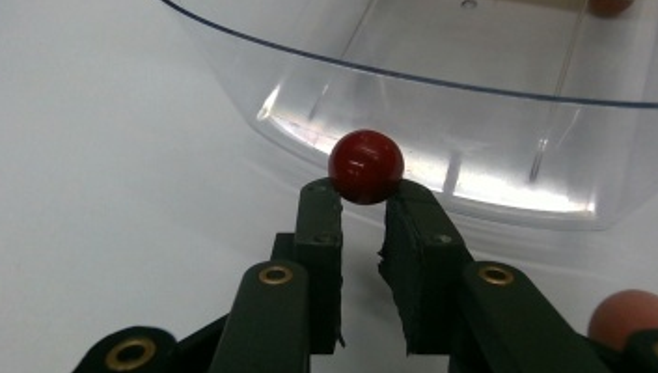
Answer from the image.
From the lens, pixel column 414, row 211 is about 88 mm away.
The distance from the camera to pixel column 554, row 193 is 124 mm.
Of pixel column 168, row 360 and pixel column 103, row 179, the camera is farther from pixel column 103, row 179.
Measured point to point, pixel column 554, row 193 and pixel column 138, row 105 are 167 mm apart.
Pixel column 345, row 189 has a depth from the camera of 102 mm.
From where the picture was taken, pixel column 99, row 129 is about 175 mm away.
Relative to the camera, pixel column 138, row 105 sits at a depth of 179 mm.
